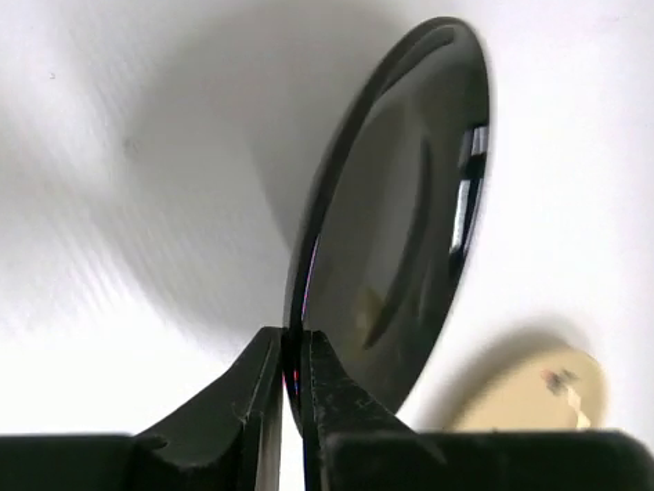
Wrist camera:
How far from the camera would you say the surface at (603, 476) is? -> about 1.2 in
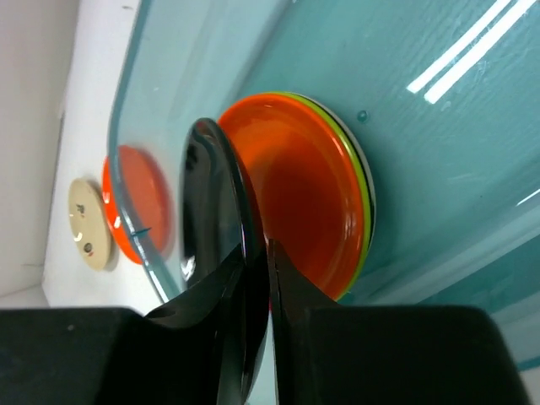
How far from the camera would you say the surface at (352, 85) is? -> about 8.1 in
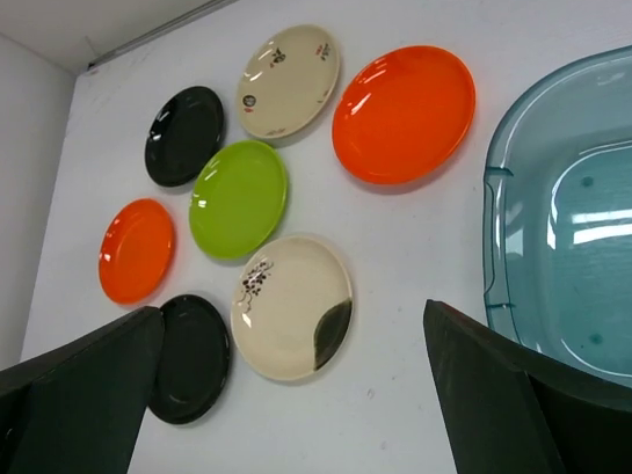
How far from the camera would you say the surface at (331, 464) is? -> about 16.4 in
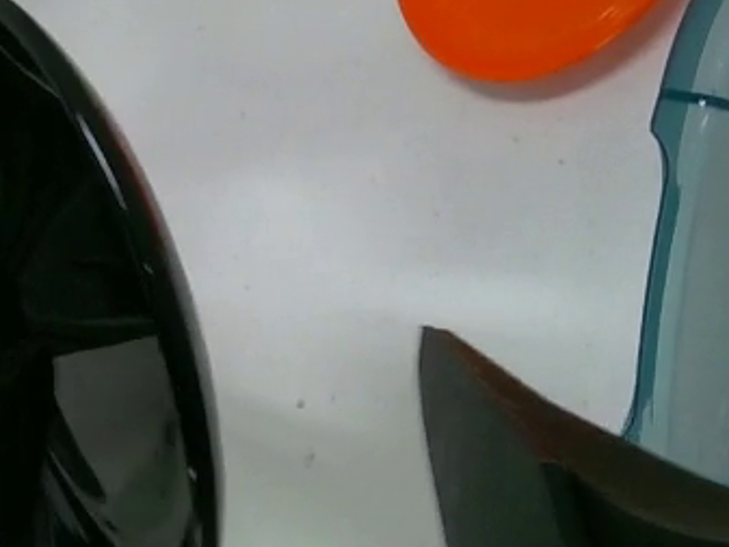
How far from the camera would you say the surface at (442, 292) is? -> about 14.8 in
